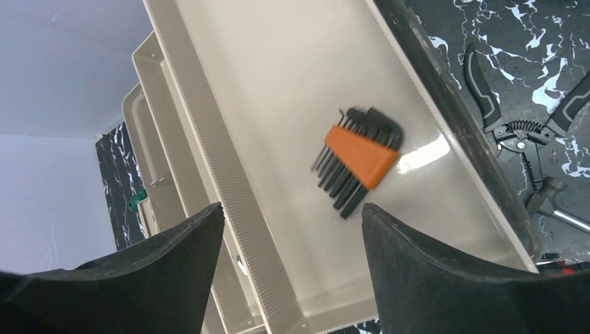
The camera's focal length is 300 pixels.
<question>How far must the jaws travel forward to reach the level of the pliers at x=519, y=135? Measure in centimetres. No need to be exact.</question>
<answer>15 centimetres</answer>
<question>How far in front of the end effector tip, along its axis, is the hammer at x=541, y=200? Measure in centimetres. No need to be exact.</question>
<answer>9 centimetres</answer>
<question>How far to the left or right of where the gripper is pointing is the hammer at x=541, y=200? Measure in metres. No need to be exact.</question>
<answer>right by 0.27 metres</answer>
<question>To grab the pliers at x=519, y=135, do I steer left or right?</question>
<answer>right</answer>
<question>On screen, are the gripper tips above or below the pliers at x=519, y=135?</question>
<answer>below</answer>
